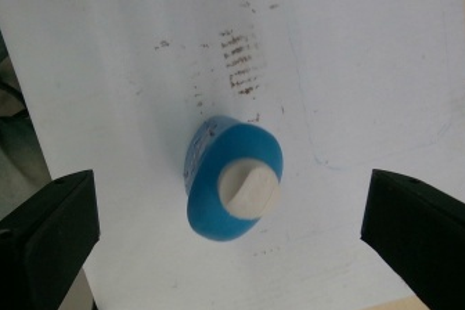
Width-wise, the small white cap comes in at 33 millimeters.
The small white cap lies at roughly 164 millimeters from the camera.
